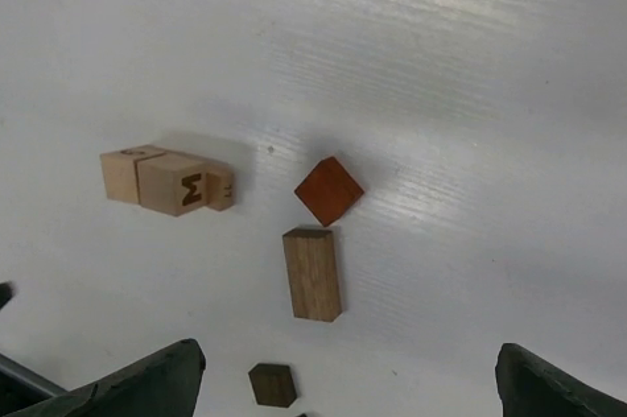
Question: Of the dark brown rectangular wooden block at (309,247) and the tan block at (172,178), which one is farther from the gripper's fingertips?
Options: the tan block | the dark brown rectangular wooden block
Answer: the tan block

Question: Work out the camera-relative left/right, up/down and forward/back move that takes the dark brown oblong wooden block at (273,388) to the spot where the tan block at (172,178) is.
Options: left by 5 cm, then down by 14 cm, then back by 8 cm | left by 5 cm, then up by 14 cm, then back by 8 cm | right by 5 cm, then up by 14 cm, then back by 8 cm | right by 5 cm, then down by 14 cm, then back by 8 cm
Answer: left by 5 cm, then up by 14 cm, then back by 8 cm

